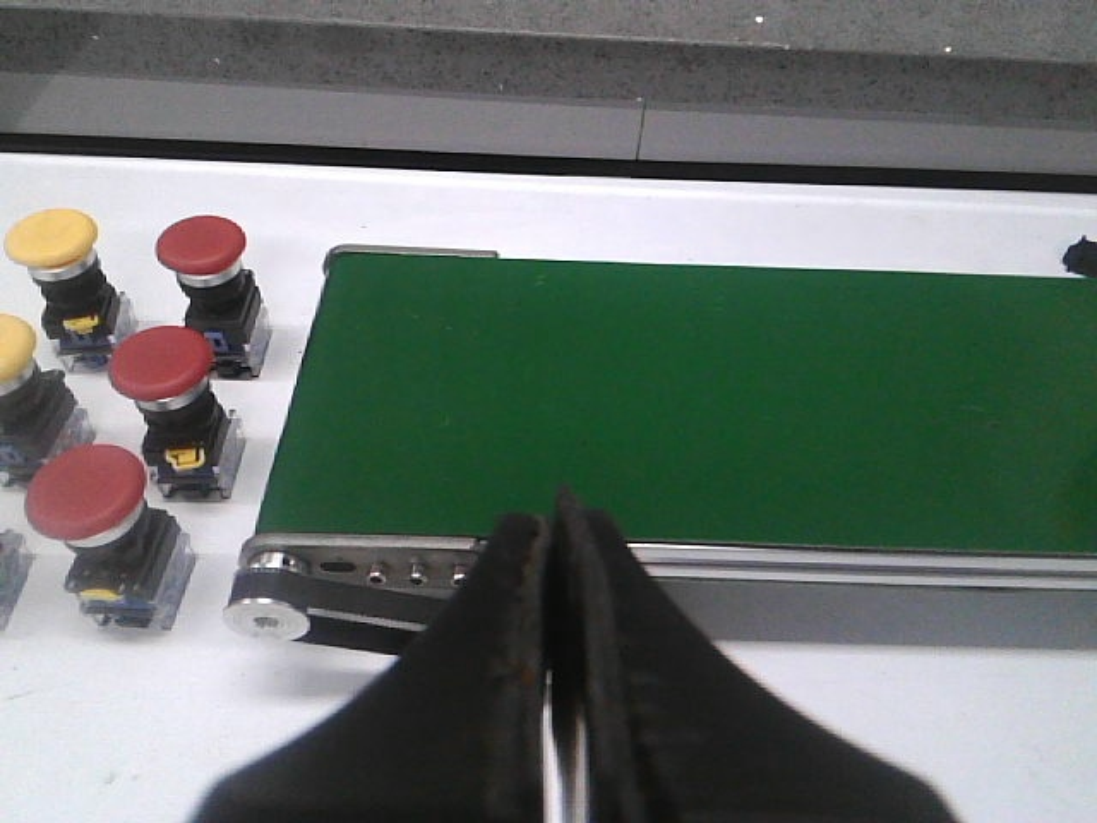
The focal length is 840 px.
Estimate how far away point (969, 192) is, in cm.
56.3
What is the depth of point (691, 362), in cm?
34.9
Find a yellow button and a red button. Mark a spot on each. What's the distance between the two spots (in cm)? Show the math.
Yellow button: pixel (52, 239), depth ≈ 37.5 cm
Red button: pixel (89, 487), depth ≈ 29.0 cm
Offset in the image plane ≈ 11.7 cm
Depth offset = 37.5 - 29.0 = 8.5 cm
Distance = √(offset in the image plane² + depth offset²) = √(11.7² + 8.5²) = 14.5 cm
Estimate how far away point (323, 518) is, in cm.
29.1
